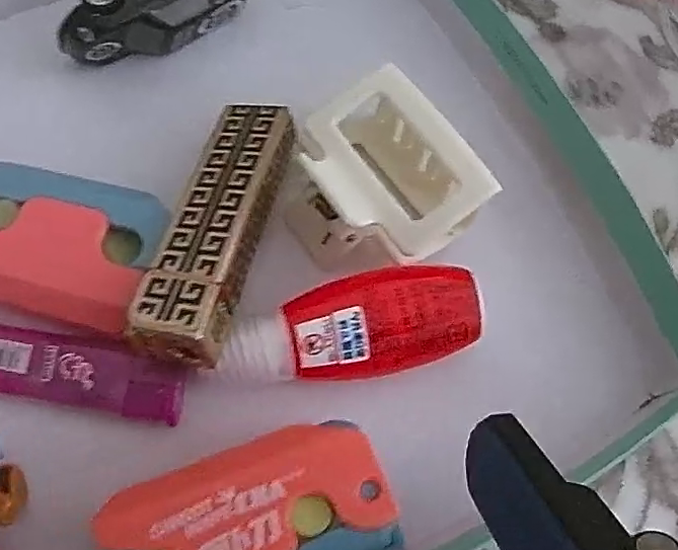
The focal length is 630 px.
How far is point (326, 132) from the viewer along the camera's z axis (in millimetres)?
172

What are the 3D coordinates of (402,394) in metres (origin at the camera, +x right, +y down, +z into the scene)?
(0.019, 0.034, 0.174)

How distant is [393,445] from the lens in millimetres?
169

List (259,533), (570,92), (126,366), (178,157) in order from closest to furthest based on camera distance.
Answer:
(259,533)
(126,366)
(178,157)
(570,92)

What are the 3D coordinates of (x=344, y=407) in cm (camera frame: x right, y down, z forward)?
(0.2, 3.7, 17.0)

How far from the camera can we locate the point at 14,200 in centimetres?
15.7

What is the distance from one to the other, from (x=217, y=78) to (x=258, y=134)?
0.146 feet

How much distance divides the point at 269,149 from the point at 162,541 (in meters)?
0.106

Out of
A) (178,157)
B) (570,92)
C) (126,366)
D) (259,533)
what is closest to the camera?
(259,533)

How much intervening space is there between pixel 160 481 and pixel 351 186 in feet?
0.292

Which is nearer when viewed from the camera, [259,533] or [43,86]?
[259,533]

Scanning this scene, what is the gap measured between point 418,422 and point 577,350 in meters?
0.058

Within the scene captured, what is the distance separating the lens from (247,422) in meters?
0.165

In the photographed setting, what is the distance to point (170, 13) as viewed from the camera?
0.603ft

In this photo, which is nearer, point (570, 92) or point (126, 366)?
point (126, 366)

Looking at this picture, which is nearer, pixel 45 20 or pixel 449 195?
pixel 449 195

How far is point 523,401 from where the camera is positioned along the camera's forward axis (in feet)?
0.587

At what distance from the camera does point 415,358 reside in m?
0.164

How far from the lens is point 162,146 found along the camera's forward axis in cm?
19.0

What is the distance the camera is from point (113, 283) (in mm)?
151

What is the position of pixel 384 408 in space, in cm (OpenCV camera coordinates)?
(1.3, 3.7, 17.2)

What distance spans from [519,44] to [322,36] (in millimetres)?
71
